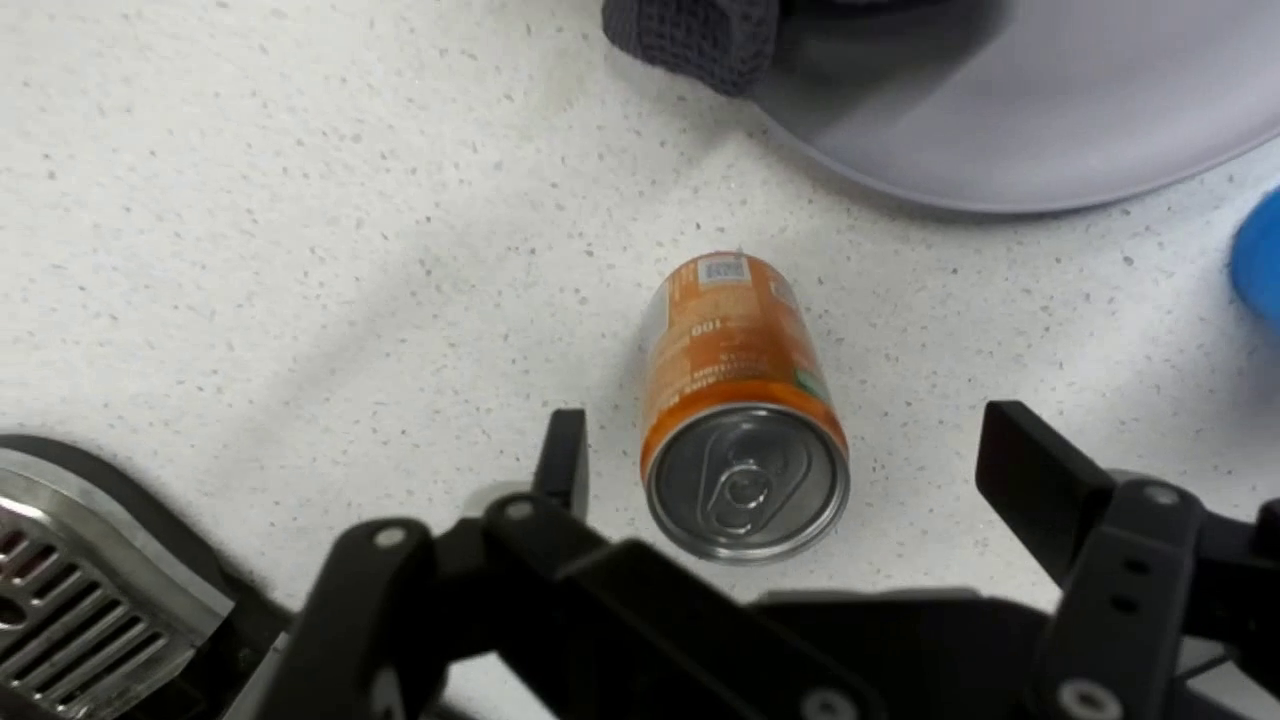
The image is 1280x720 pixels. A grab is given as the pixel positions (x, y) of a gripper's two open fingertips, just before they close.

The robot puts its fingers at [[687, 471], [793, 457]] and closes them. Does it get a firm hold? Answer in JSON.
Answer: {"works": false, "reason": "too_narrow"}

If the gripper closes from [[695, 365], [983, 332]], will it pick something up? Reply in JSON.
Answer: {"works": false, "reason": "finger_hits_object"}

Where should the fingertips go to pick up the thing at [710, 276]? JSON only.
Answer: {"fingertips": [[611, 440], [866, 407]]}

